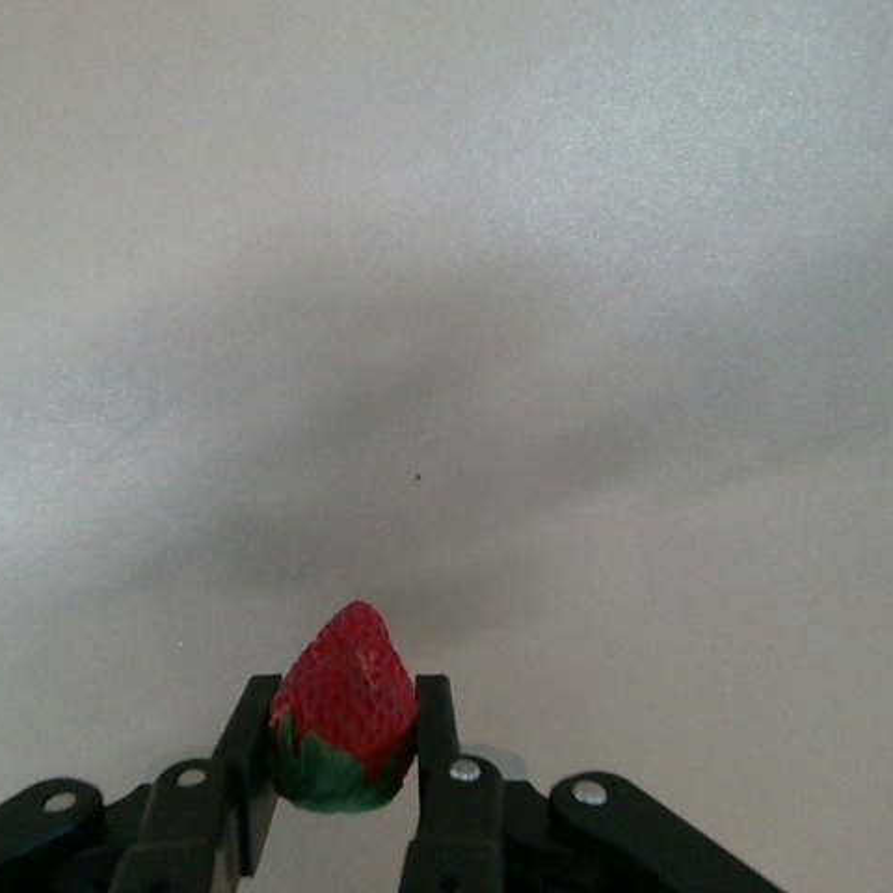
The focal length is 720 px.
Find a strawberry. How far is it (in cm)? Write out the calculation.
Location: (343, 706)
Endpoints: (342, 609), (342, 810)
Apparent span = 810 - 609 = 201 px
Real span ≈ 4.0 cm
Distance from the camera = focal length × real span / apparent span = 720 × 4.0 / 201 = 14.3 cm
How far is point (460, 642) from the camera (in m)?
0.262
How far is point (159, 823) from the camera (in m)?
0.103
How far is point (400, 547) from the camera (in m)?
0.256
